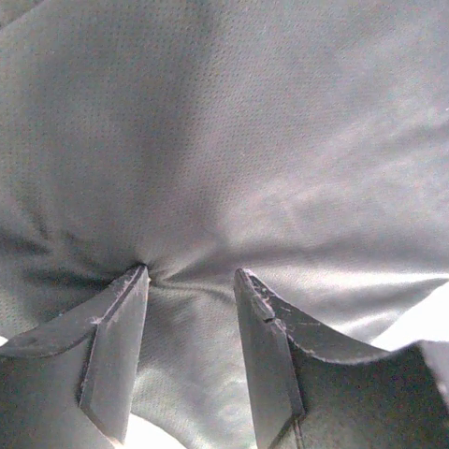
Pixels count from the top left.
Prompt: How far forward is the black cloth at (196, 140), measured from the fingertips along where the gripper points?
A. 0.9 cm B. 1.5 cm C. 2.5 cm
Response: C. 2.5 cm

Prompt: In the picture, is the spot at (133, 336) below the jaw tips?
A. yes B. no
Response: A. yes

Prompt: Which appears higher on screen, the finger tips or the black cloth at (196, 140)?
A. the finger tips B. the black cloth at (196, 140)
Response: B. the black cloth at (196, 140)

